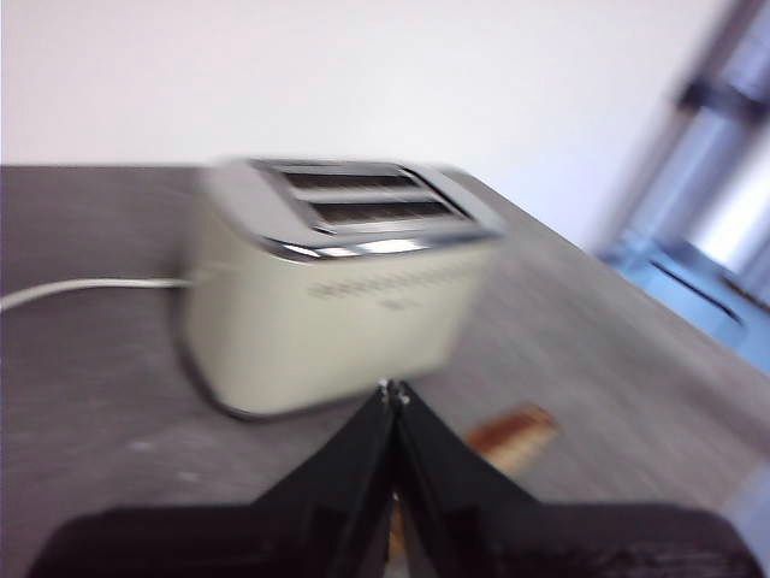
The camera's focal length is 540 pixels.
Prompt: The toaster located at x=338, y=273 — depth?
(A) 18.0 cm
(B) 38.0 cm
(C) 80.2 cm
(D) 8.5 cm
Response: B

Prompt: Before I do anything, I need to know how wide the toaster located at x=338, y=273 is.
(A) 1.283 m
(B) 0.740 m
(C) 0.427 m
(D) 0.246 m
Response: D

